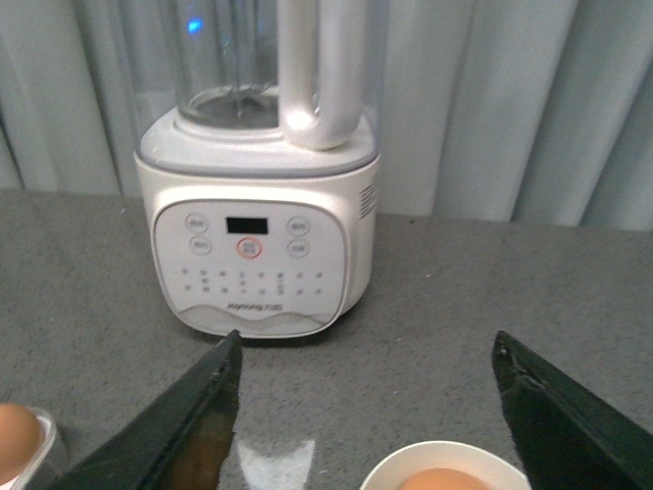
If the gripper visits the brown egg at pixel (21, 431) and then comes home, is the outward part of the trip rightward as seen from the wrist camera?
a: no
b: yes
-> a: no
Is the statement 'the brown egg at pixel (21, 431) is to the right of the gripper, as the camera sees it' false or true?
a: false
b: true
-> a: false
